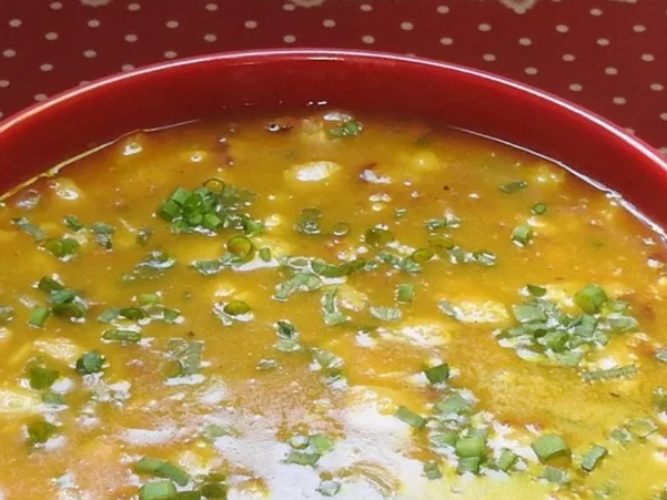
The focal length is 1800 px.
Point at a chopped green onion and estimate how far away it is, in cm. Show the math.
Location: (162, 470)
Edges: (137, 462), (190, 479)
Span in the image = sqrt((190 - 137)**2 + (479 - 462)**2) = 56 px
Physical span ~ 1.1 cm
Distance from the camera = focal length * physical span / span in the image = 1800 * 1.1 / 56 = 35.4 cm
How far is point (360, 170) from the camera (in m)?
0.425
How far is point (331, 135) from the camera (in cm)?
43.4
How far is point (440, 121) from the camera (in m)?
0.438
